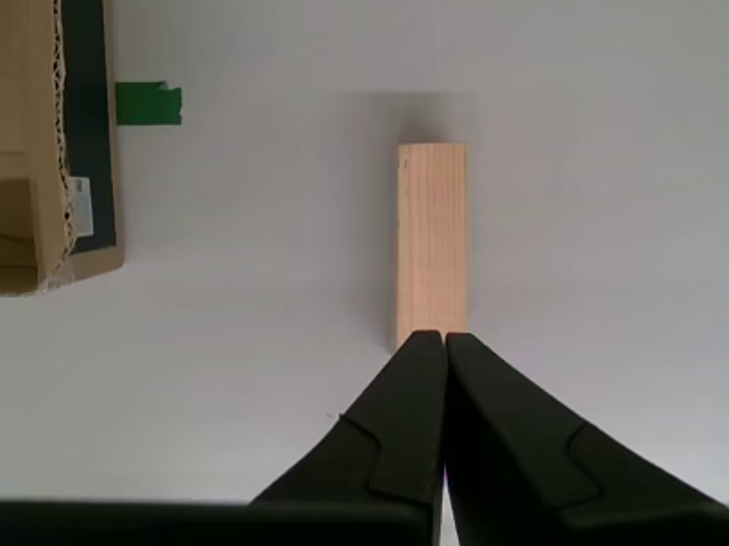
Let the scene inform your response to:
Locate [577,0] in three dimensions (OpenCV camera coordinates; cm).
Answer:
(12.8, -16.4, 40.5)

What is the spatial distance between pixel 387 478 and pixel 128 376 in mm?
402

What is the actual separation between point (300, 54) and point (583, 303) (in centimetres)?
22.9

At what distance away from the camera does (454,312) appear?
36.2cm

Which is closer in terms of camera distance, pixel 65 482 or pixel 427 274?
pixel 427 274

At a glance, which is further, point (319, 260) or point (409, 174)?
point (319, 260)

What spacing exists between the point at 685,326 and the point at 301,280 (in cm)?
23.9

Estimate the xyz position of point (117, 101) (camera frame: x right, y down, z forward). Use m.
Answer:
(-0.147, -0.103, 0.412)

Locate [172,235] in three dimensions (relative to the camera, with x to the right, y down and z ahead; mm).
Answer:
(-116, -23, 423)

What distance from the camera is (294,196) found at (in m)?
0.420

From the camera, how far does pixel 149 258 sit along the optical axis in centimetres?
42.4

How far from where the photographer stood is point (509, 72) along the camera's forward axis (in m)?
0.410

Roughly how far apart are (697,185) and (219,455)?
34.0 centimetres

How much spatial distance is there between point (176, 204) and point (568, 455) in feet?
1.256

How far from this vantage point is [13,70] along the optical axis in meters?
0.402

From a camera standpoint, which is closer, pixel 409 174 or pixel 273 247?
pixel 409 174

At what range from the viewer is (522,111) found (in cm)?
41.3

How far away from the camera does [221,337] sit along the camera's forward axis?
1.412 feet

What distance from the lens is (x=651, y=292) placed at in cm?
42.6

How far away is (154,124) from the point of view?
41.3cm

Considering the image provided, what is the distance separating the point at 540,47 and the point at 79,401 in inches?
13.97
